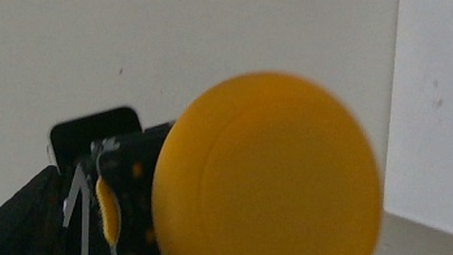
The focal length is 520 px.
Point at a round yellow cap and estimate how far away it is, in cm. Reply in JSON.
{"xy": [264, 194], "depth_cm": 8.0}
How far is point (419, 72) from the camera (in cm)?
71.3
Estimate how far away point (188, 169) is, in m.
0.080
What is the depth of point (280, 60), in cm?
81.2
